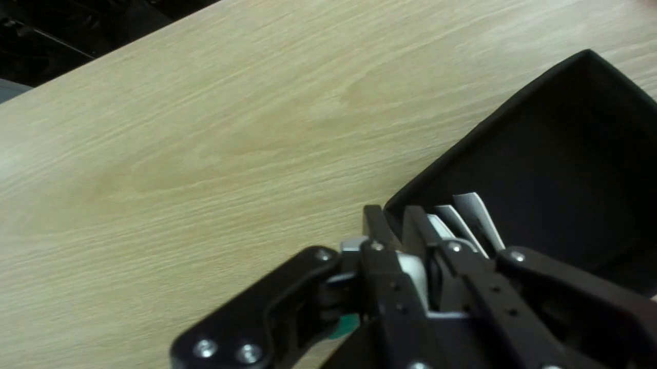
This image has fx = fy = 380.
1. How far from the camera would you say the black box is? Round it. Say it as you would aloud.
twenty-nine centimetres
